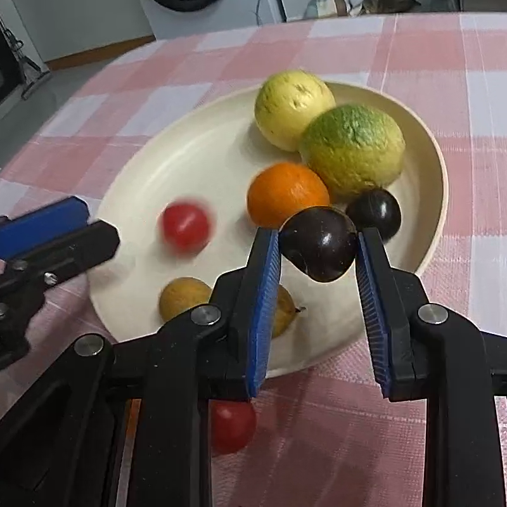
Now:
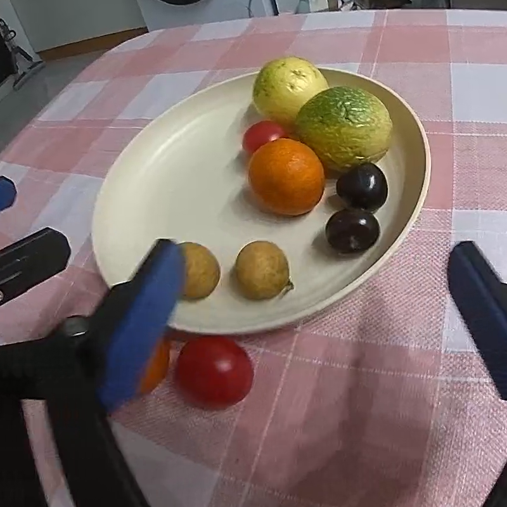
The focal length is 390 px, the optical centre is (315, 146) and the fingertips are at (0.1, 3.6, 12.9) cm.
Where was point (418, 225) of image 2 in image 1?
[436, 255]
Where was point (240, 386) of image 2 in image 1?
[242, 434]
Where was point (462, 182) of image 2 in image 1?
[482, 205]
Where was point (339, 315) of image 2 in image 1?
[349, 356]
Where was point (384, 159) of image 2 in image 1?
[396, 182]
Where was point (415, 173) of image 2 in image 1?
[431, 197]
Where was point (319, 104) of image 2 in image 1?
[324, 125]
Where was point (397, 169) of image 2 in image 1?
[411, 192]
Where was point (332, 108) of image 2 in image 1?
[338, 129]
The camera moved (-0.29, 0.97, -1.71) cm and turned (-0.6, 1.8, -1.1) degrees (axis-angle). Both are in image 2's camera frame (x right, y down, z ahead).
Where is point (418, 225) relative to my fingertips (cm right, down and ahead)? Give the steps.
Match in image 1: (436, 255)
Lens distortion: too large to triangulate
Depth by eye: about 18.9 cm
Right of the camera: about 5.2 cm
Down from the camera: about 4.0 cm
Offset = (right, down, depth) - fingertips = (5.2, 4.0, 18.9) - (0.1, 3.6, 12.9) = (5.1, 0.4, 6.0) cm
Between the fingers? no
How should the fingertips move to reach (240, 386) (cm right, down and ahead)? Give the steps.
Match in image 1: (242, 434)
Lens distortion: too large to triangulate
Depth by eye: about 12.6 cm
Right of the camera: about -2.8 cm
Down from the camera: about 9.1 cm
Offset = (right, down, depth) - fingertips = (-2.8, 9.1, 12.6) - (0.1, 3.6, 12.9) = (-2.9, 5.5, -0.3) cm
Between the fingers? no
